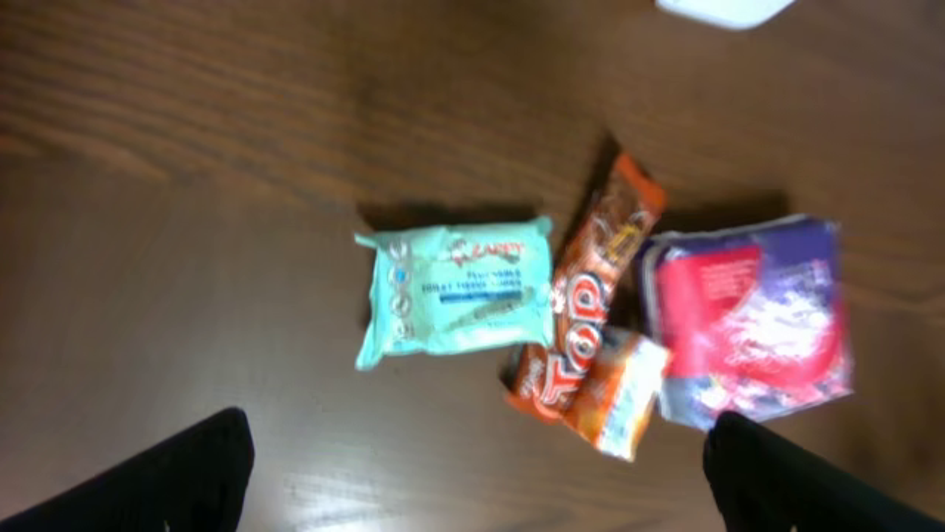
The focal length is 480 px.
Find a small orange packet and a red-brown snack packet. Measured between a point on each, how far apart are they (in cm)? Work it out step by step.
Small orange packet: pixel (609, 411), depth: about 28.8 cm
Red-brown snack packet: pixel (547, 371), depth: about 30.4 cm
Difference in the image plane: about 4.1 cm
Depth difference = 30.4 - 28.8 = 1.6 cm
Total distance = sqrt(difference in the image plane^2 + depth difference^2) = sqrt(4.1^2 + 1.6^2) = 4.4 cm
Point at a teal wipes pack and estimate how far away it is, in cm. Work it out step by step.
Position in the image: (461, 287)
Edge pixels: (371, 301), (550, 281)
Span in the image = sqrt((550 - 371)^2 + (301 - 281)^2) = 180 px
Physical span: about 10.8 cm
Depth = focal length * physical span / span in the image = 480 * 10.8 / 180 = 28.8 cm
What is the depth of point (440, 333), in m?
0.279
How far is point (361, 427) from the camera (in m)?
0.299
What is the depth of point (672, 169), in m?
0.346
